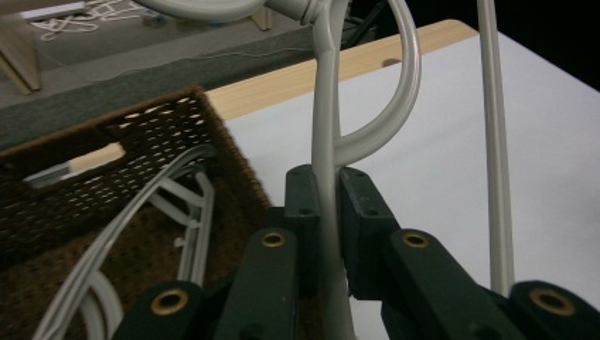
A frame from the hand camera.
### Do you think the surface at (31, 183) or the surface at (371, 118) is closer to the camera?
the surface at (31, 183)

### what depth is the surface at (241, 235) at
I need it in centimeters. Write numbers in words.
thirty-three centimetres

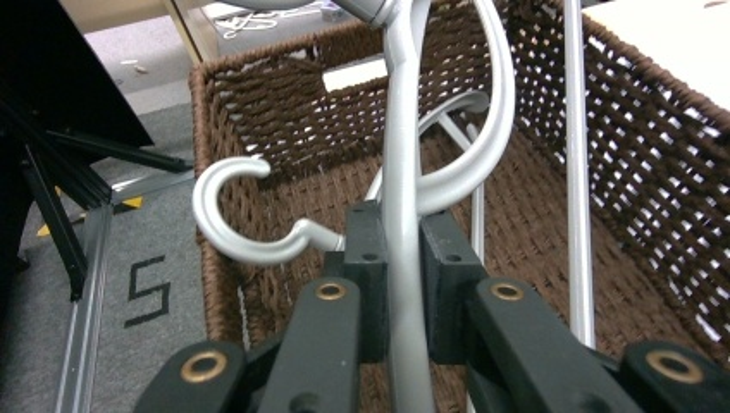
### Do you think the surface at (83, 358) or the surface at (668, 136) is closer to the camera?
the surface at (668, 136)

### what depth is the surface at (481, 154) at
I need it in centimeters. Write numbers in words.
twelve centimetres

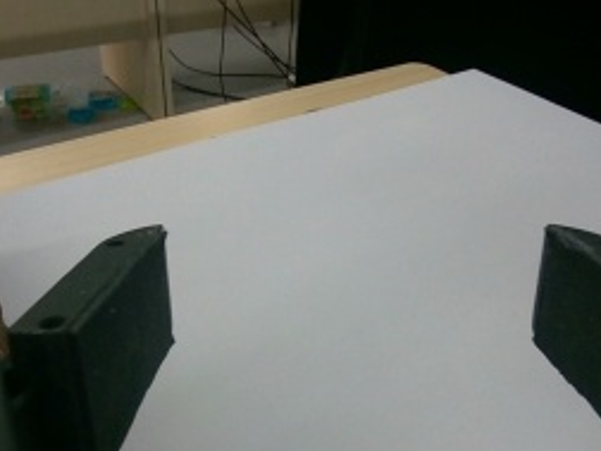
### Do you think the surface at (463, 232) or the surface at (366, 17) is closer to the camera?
the surface at (463, 232)

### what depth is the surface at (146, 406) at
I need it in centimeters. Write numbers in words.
twenty-six centimetres

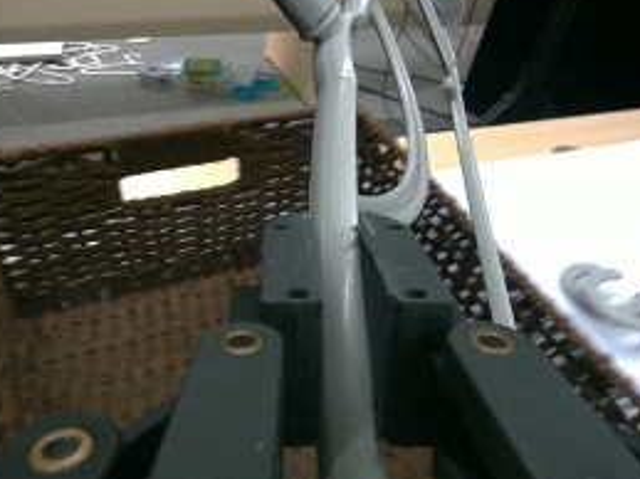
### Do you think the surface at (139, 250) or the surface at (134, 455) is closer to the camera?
the surface at (134, 455)

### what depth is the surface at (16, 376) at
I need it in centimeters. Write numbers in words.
twenty-nine centimetres

